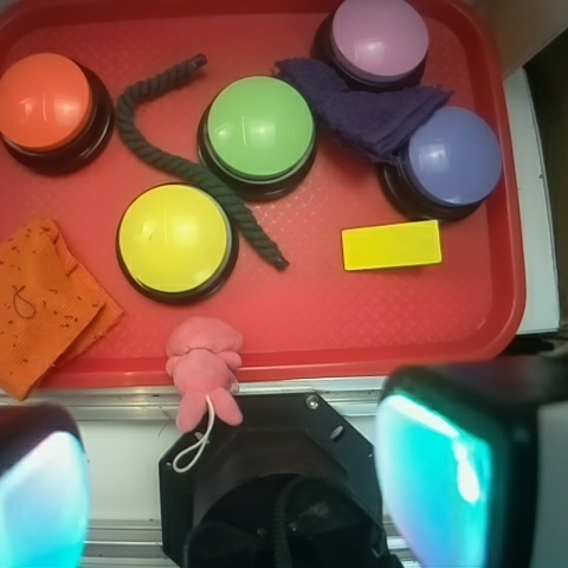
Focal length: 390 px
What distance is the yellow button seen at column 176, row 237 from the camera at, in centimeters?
Roughly 26 cm from the viewpoint.
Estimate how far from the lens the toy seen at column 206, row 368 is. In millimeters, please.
Estimated at 241 mm.
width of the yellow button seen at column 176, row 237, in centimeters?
Best guess: 8 cm.
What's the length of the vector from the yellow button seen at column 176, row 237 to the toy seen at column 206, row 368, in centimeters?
9 cm or so.
